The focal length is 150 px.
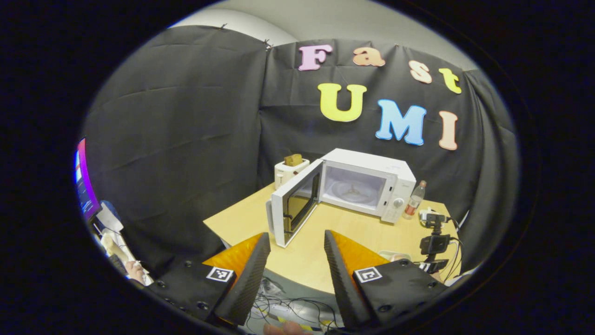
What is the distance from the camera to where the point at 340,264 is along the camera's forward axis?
7.9 centimetres

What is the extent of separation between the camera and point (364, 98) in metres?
0.861

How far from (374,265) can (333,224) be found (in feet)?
1.939

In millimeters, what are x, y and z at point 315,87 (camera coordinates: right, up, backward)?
(131, 721, -953)

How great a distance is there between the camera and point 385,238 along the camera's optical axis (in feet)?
1.637

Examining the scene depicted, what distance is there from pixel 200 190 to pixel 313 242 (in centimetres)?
79.4

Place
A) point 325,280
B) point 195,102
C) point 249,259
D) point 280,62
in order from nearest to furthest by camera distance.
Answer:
point 249,259 < point 325,280 < point 195,102 < point 280,62

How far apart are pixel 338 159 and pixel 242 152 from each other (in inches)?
29.23

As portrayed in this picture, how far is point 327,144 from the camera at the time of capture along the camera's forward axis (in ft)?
3.548

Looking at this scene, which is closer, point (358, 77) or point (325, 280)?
point (325, 280)

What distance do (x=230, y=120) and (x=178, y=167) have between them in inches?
20.35

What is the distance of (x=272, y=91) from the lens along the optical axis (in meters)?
1.058

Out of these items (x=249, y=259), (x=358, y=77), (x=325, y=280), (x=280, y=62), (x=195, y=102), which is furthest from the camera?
(x=280, y=62)

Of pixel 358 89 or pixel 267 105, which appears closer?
pixel 358 89

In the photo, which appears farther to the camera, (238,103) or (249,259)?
(238,103)

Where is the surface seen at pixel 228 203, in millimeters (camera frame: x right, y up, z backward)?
(-549, -282, -1049)

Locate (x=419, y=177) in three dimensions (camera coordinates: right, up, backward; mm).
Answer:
(931, -54, -862)

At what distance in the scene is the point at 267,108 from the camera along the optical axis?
111.6cm

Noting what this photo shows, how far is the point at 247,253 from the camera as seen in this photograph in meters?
0.094

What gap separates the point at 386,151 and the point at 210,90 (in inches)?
52.27

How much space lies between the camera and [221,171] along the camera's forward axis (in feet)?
3.125

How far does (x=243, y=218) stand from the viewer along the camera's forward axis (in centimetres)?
62.0

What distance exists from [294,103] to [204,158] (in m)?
0.803
